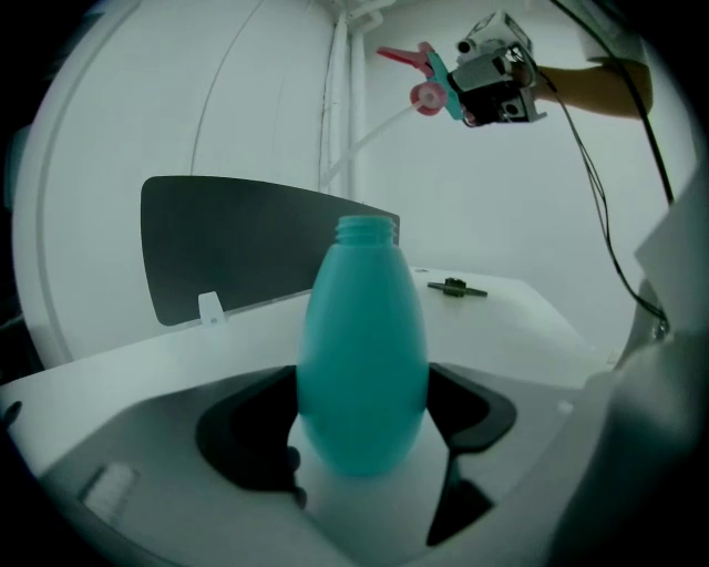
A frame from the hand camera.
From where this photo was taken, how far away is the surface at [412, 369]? 0.074m
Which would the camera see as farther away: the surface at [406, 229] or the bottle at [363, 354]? the surface at [406, 229]
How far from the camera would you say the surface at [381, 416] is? 0.068m
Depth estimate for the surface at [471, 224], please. 0.662m
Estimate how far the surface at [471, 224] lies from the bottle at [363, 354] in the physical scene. 0.852m
